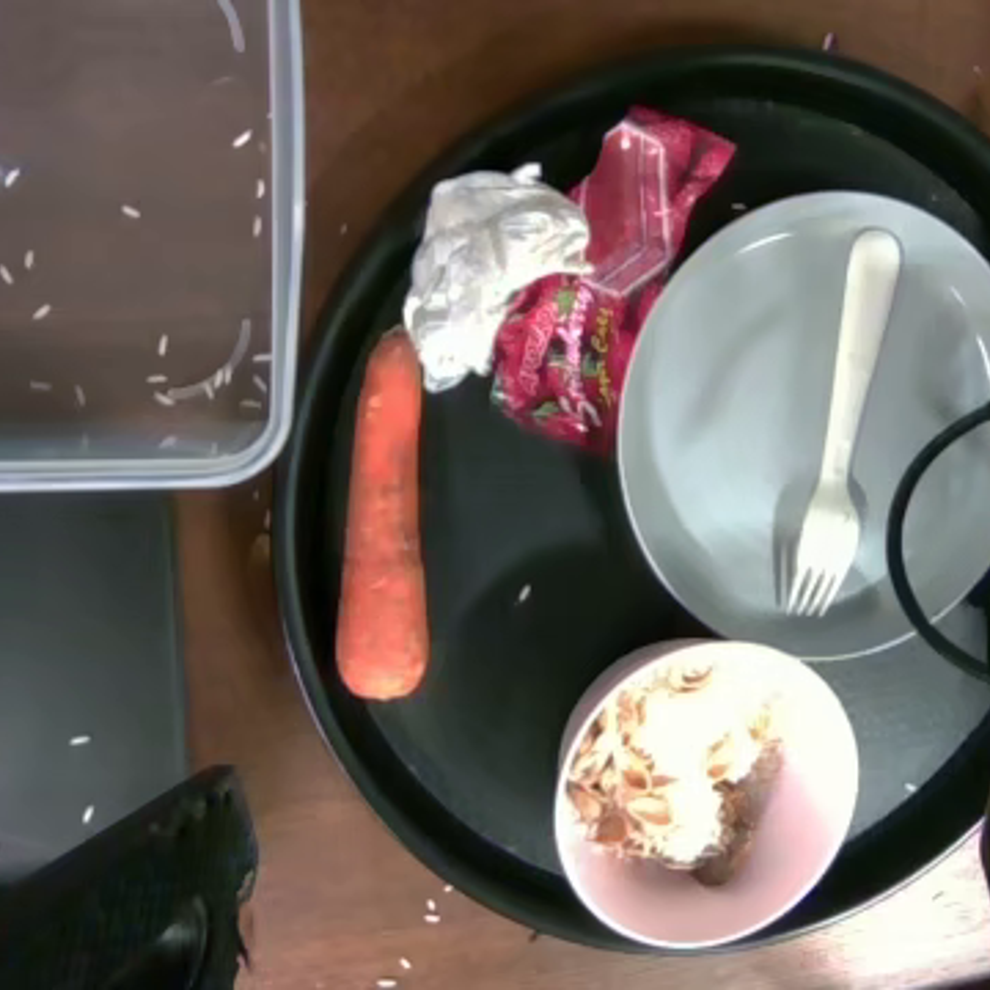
Input: For this frame, decide whether the end effector is aligned with the carrot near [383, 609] to within 2 inches.
Output: no
Input: After a 6 inches push forward along its pointing axis, is the end effector still shy of the red wrapper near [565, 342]?
Output: yes
Input: Which way should you move, and how far in each direction, so you point directly at the white bowl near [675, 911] in inches? Round it.
Output: right: 1 inch; down: 9 inches
Input: If I'm looking through this camera, how far away is the carrot in inches? Round it.
Output: roughly 12 inches
Input: Left or right: where is the pale grey round plate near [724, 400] relative to the jaws?
Output: right
Input: What lateral correction lines the TCP up with the red wrapper in inches? Round it.
Output: left: 1 inch
Input: How far in front of the end effector tip, along its axis, is the pale grey round plate in inches? Round it.
Output: roughly 11 inches
